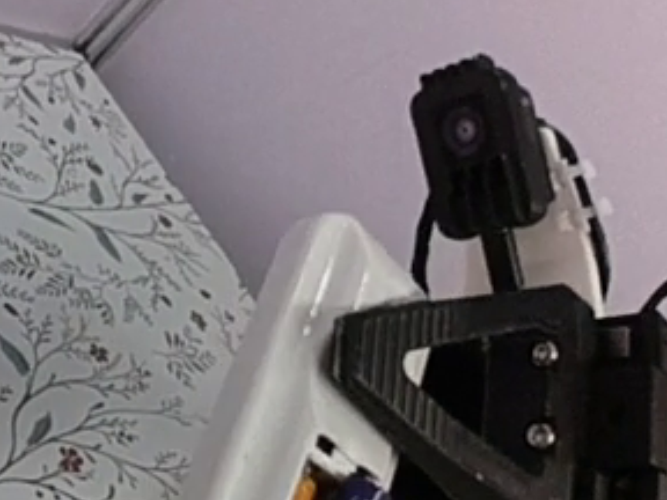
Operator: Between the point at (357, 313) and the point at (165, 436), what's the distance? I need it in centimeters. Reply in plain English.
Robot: roughly 33 cm
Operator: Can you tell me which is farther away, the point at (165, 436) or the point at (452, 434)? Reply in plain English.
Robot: My answer is the point at (165, 436).
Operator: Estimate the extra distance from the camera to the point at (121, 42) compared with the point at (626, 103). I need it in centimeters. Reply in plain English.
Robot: 17 cm.
